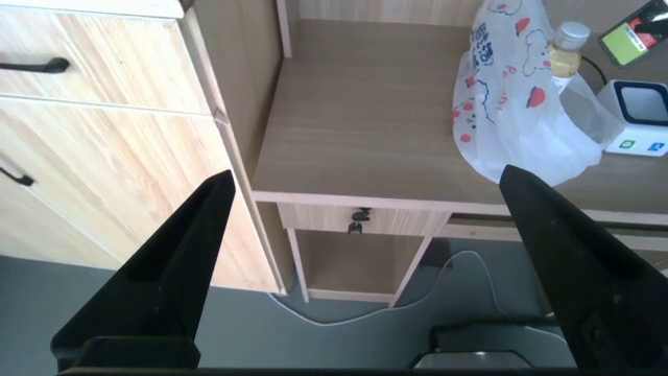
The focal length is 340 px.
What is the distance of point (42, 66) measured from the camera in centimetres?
40.0

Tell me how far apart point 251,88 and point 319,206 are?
0.218 m

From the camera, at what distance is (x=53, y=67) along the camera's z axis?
1.319ft

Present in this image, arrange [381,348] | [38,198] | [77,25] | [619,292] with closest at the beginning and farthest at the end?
[619,292]
[77,25]
[38,198]
[381,348]

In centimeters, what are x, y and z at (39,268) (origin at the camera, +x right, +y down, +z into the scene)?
(-102.6, 25.6, 123.2)

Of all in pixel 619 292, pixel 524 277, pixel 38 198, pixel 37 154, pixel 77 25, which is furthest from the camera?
pixel 524 277

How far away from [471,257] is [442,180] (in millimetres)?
800

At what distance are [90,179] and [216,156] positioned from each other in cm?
28.5

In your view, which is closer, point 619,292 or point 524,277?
point 619,292

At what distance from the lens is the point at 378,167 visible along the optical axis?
547 mm

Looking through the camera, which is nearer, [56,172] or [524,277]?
[56,172]

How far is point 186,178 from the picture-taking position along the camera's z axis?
0.586 m

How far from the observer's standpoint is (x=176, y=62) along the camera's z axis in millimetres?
387

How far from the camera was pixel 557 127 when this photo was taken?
43.8 cm

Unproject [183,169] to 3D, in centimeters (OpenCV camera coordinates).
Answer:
(-23.8, -4.3, 56.6)

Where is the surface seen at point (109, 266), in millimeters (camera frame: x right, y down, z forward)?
(-681, 218, 1075)

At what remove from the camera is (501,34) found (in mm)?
538

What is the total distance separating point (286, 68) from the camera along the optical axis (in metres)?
0.681

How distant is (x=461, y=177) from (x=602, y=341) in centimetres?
48.6

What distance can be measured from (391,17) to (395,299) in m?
0.756

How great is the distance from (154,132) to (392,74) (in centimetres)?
43.8

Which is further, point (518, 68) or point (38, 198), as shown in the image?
point (38, 198)

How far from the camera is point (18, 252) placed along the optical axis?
1.099m
